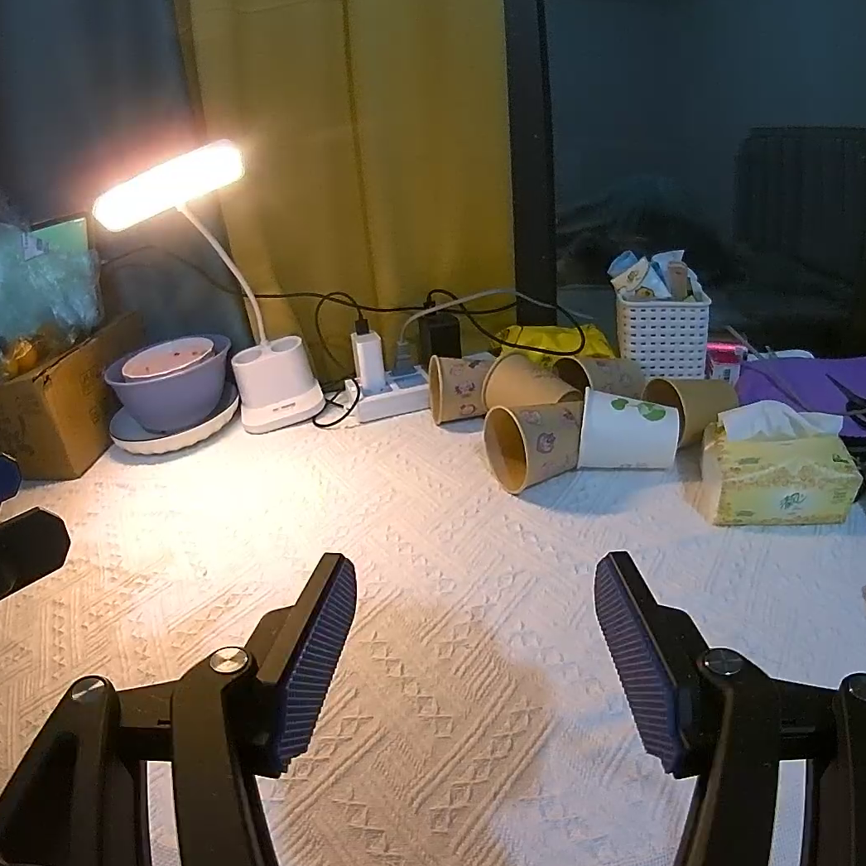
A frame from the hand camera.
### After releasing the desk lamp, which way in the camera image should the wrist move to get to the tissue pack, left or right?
right

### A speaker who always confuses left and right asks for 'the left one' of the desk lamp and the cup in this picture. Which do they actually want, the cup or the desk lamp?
the cup

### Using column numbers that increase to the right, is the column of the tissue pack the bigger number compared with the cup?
yes

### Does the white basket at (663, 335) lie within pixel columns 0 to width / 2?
no

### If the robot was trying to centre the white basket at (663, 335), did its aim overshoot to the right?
no

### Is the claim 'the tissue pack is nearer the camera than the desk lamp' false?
no

